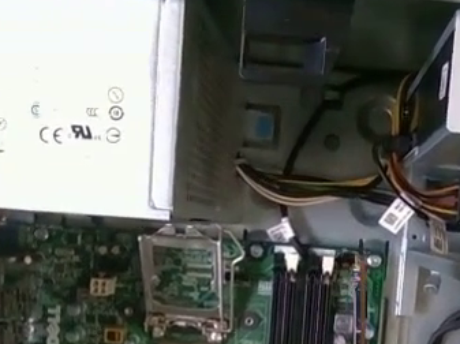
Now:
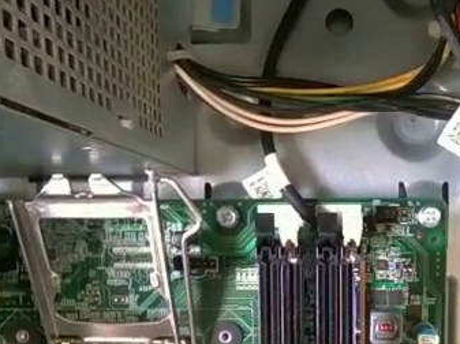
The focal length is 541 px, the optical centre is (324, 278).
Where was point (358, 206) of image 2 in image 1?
[333, 252]
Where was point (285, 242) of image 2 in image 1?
[289, 269]
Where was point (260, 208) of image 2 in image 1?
[276, 248]
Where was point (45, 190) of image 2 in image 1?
[161, 231]
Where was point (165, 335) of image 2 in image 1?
[215, 317]
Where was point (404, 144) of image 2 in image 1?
[364, 215]
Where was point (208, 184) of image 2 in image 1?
[245, 230]
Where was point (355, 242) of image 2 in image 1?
[329, 272]
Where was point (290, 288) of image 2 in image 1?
[290, 296]
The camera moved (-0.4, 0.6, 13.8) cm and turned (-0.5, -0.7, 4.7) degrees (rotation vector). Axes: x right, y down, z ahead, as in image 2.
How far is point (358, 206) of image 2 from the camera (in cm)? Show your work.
Match in image 1: (333, 252)
Lens distortion: small
Corrected for the turn = (333, 252) rotated by (0.5, 0.7, -4.7) degrees = (337, 246)
Disparity in y = 246 − 206 = 40 px
Pixels from centre = 246 − 278 = -32 px
Depth = (focal length × move down − pixels from centre × move ahead) / disparity = (541 × 0.6 − (-32) × 13.8) / 40 = (324.6 − (-441.6)) / 40 = 766.2 / 40 = 19.2 cm
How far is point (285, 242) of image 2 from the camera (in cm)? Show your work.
Match in image 1: (289, 269)
Lens distortion: small
Corrected for the turn = (289, 269) rotated by (0.5, 0.7, -4.7) degrees = (295, 267)
Disparity in y = 267 − 242 = 25 px
Pixels from centre = 267 − 278 = -11 px
Depth = (focal length × move down − pixels from centre × move ahead) / disparity = (541 × 0.6 − (-11) × 13.8) / 25 = (324.6 − (-151.8)) / 25 = 476.4 / 25 = 19.1 cm
